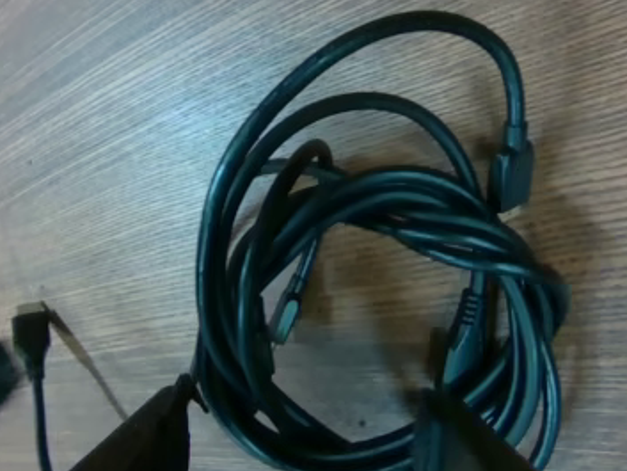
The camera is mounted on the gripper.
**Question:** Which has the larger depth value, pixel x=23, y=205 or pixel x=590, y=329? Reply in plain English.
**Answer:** For pixel x=23, y=205 versus pixel x=590, y=329, the deeper object is pixel x=23, y=205.

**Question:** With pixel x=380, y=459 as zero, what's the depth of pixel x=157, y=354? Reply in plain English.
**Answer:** The depth of pixel x=157, y=354 exceeds that of pixel x=380, y=459 by 4.6 inches.

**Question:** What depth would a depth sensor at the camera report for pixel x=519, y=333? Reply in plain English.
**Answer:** Measured from the camera, pixel x=519, y=333 is 7.1 inches away.

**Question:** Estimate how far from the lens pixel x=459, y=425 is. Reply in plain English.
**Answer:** Measured from the camera, pixel x=459, y=425 is 3.1 inches away.

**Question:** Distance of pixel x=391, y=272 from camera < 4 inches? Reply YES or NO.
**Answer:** NO.

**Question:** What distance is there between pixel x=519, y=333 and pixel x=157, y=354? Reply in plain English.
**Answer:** Measured point to point, pixel x=519, y=333 and pixel x=157, y=354 are 7.8 inches apart.

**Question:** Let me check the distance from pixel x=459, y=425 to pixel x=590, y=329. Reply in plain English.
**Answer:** The distance from pixel x=459, y=425 to pixel x=590, y=329 is 5.2 inches.

